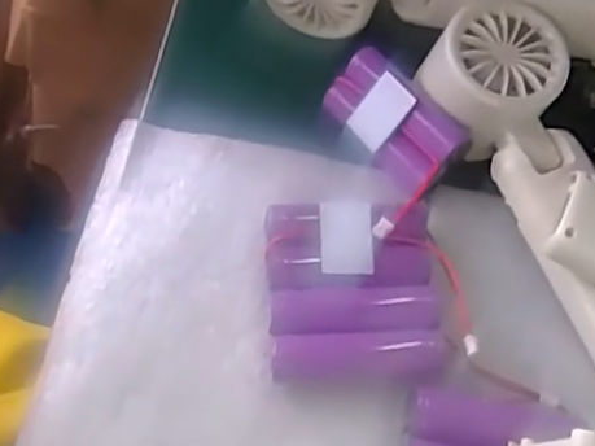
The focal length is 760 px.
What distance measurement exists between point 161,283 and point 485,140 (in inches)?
6.09

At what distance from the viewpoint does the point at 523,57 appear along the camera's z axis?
32.6cm

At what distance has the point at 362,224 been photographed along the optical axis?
30.6 centimetres

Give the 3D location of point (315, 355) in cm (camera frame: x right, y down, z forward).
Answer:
(0.7, 5.1, 29.2)

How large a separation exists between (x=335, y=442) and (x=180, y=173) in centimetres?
13.4

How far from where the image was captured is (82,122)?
75.6 centimetres

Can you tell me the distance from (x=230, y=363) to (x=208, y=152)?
98 millimetres

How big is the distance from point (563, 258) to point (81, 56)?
523 mm

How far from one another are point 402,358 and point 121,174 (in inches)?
5.71

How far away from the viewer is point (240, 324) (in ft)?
1.004

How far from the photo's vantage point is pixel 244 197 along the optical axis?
1.082 ft

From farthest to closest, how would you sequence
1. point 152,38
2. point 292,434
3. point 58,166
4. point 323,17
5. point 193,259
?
point 58,166 > point 152,38 > point 323,17 > point 193,259 > point 292,434

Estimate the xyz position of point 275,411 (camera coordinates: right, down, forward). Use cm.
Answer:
(-0.8, 7.2, 28.9)

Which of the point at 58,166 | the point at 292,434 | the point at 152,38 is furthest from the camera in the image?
the point at 58,166

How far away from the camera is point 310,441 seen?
28.3 cm

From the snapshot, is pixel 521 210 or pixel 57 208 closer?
pixel 521 210

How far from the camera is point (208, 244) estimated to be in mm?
319

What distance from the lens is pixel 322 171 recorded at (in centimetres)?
33.7

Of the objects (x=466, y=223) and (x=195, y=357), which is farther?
(x=466, y=223)

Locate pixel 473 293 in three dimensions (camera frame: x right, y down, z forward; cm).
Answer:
(7.4, 3.0, 32.4)

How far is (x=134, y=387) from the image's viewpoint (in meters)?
0.289

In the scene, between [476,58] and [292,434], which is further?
[476,58]

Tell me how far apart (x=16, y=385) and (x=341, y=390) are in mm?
217
